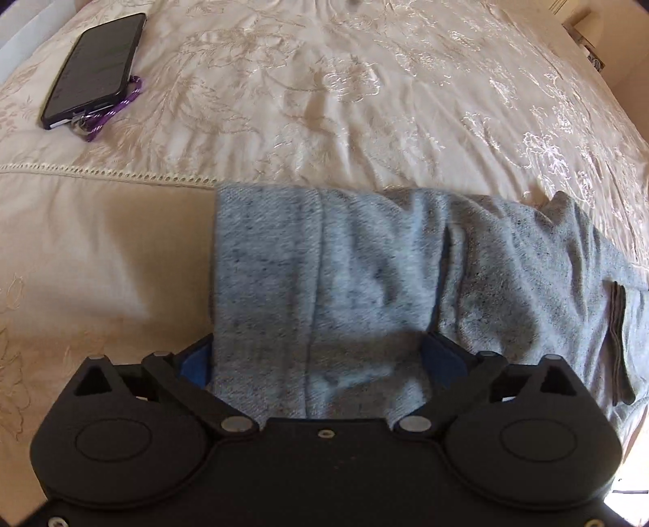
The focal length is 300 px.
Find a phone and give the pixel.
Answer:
(95,68)

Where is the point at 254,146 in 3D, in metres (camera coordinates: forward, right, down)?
(0.162, -0.042, -0.068)

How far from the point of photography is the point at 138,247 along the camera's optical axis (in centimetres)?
13.1

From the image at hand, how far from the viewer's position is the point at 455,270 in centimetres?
14.6

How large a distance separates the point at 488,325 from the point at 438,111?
0.171m

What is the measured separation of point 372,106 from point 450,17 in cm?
33.1

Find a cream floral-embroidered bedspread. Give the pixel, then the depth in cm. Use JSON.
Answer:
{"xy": [325, 102], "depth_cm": 18.1}

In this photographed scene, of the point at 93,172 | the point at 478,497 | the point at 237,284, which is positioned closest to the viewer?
the point at 478,497

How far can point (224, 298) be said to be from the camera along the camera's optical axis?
11.3 centimetres

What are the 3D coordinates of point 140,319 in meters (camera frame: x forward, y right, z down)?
(0.122, -0.088, 0.026)

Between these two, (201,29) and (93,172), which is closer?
(93,172)

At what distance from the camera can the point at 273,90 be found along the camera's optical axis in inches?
6.89

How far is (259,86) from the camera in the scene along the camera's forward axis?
0.174 metres

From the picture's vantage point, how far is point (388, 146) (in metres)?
0.184

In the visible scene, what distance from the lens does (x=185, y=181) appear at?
0.485 feet

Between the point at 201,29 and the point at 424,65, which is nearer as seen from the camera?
the point at 201,29

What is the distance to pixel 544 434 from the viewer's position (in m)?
0.047

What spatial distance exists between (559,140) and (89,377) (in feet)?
1.583

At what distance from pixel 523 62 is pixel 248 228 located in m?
0.548
